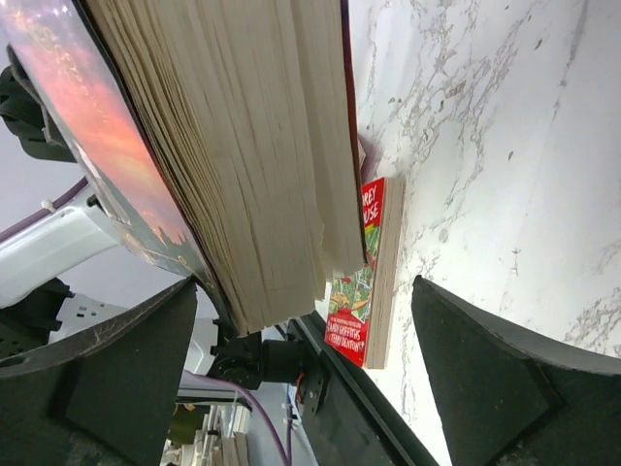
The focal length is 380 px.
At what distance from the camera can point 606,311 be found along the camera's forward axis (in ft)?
0.633

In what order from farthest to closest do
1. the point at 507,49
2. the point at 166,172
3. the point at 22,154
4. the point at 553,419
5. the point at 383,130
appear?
1. the point at 22,154
2. the point at 383,130
3. the point at 507,49
4. the point at 166,172
5. the point at 553,419

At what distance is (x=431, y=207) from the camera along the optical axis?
0.353 meters

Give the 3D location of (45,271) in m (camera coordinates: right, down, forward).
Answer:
(-0.266, 0.038, 0.379)

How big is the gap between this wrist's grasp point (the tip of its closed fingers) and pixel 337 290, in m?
0.338

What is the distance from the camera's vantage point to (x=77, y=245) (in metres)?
0.365

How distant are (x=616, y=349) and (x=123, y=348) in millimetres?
221

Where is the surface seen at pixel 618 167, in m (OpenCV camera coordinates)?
(0.164, -0.035, 0.199)

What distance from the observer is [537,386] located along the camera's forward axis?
69 millimetres

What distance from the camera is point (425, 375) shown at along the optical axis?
31.9cm

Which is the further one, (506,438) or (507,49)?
(507,49)

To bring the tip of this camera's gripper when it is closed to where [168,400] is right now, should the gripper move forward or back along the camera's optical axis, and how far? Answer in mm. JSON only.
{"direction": "back", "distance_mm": 31}

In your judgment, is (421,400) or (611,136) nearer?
(611,136)

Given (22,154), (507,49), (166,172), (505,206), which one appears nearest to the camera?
(166,172)

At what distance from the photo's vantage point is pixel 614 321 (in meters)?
0.189

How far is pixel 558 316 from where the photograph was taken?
21.7 cm

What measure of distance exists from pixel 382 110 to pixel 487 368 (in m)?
0.445

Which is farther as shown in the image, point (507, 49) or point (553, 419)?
point (507, 49)

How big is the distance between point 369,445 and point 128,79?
392mm

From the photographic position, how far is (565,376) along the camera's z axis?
6.1 centimetres

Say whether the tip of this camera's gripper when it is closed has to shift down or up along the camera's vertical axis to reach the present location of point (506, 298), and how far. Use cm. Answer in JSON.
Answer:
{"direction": "down", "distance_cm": 2.3}

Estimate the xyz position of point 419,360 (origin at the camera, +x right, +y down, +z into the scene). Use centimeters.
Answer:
(9.7, 11.1, 33.1)

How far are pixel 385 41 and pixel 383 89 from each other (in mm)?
77

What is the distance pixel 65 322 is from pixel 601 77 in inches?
21.83

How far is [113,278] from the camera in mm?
795

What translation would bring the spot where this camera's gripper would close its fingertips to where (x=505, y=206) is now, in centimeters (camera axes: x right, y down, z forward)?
(14.2, -4.0, 11.9)

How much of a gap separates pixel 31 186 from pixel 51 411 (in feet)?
2.672
